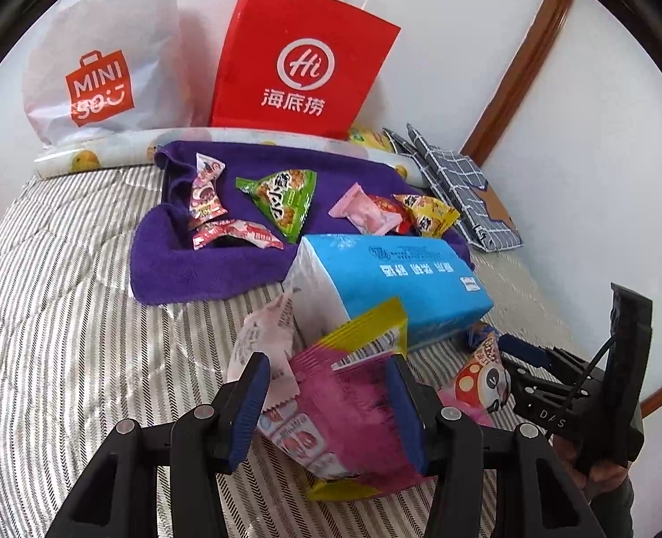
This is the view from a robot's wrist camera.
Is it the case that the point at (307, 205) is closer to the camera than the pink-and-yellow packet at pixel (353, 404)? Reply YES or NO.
NO
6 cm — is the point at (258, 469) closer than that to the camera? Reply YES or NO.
NO
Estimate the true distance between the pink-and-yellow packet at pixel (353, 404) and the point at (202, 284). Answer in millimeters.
123
